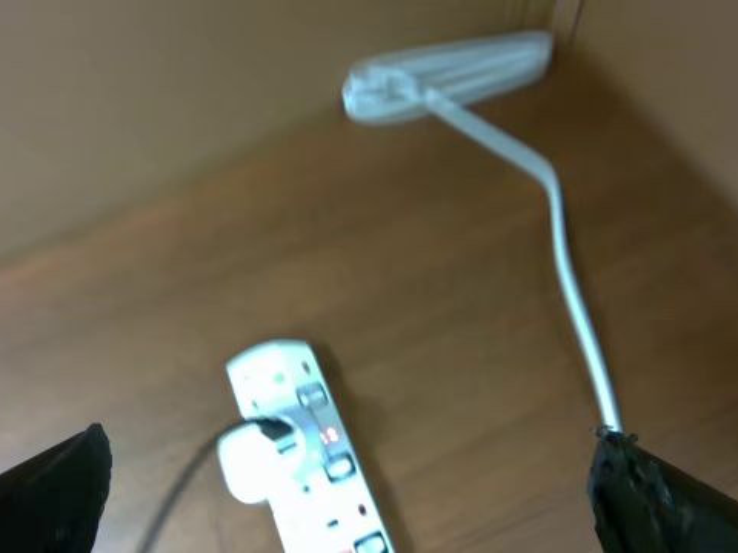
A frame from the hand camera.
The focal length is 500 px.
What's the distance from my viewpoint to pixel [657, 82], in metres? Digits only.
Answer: 0.422
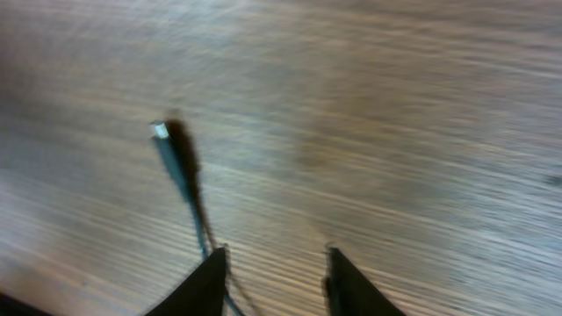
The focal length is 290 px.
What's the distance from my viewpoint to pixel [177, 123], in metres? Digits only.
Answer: 0.119
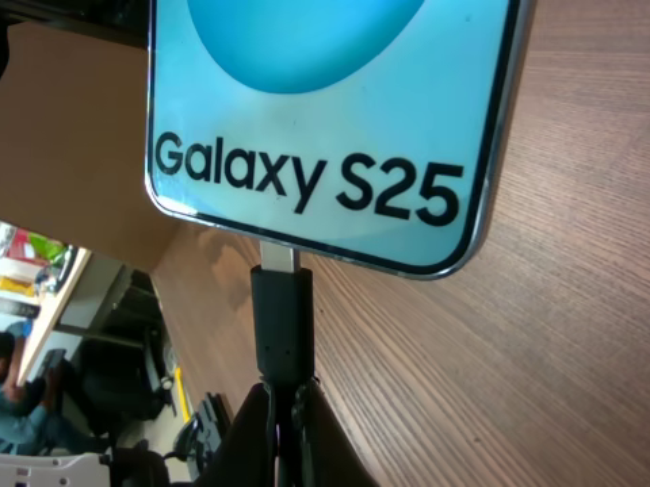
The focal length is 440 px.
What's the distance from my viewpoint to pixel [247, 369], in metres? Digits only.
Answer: 0.527
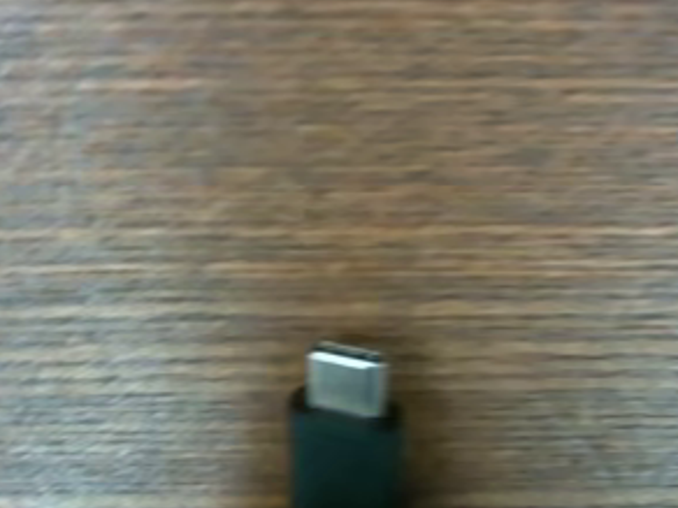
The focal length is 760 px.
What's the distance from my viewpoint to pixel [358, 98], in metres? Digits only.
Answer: 0.072
